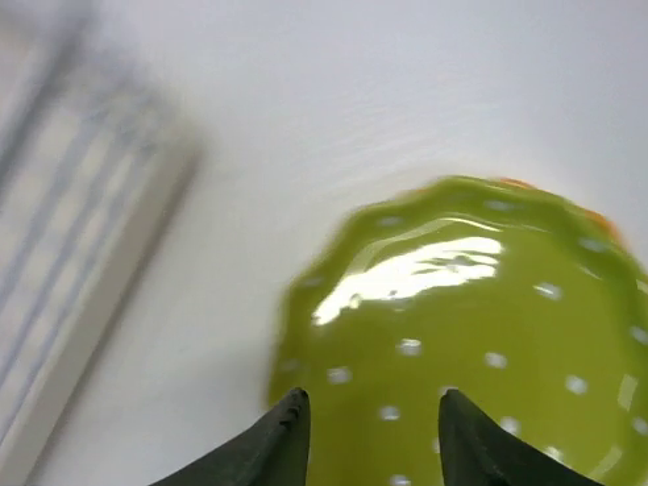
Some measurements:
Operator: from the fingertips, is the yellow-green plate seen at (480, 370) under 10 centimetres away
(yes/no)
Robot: no
